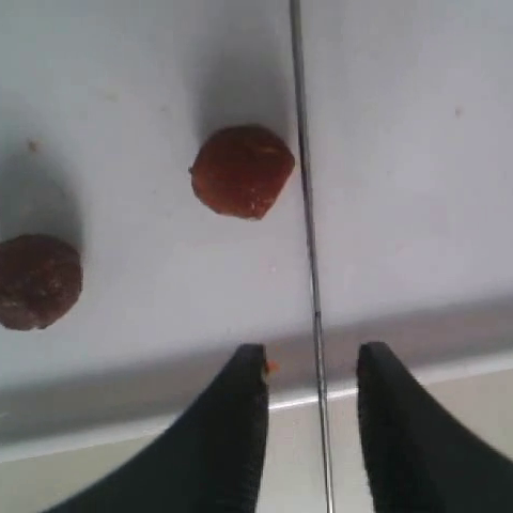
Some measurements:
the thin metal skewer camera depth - 171 millimeters
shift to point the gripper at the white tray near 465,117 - 43 millimeters to the right, 53 millimeters up
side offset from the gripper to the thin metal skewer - 5 millimeters to the right
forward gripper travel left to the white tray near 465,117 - 49 millimeters
